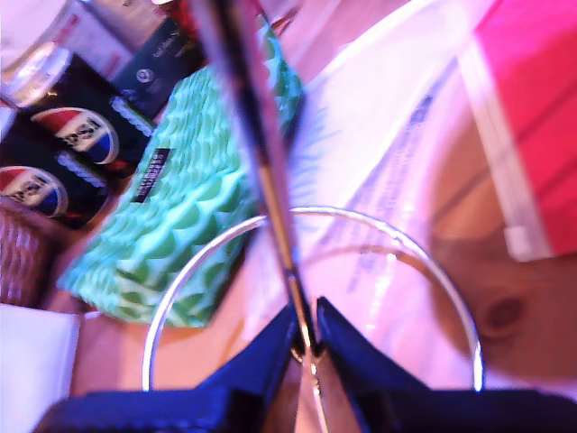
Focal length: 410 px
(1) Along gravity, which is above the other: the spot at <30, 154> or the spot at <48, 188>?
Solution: The spot at <30, 154> is higher.
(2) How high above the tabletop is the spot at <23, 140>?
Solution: It's 0.087 m up.
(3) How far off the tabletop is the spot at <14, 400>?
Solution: It's 0.034 m up.
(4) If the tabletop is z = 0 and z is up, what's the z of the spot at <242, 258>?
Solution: It's 0.000 m up.
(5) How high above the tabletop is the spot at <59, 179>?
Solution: It's 0.050 m up.
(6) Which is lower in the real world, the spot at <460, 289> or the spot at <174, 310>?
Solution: It's the spot at <460, 289>.
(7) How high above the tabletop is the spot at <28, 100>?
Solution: Its height is 0.103 m.
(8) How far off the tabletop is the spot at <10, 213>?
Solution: Its height is 0.054 m.
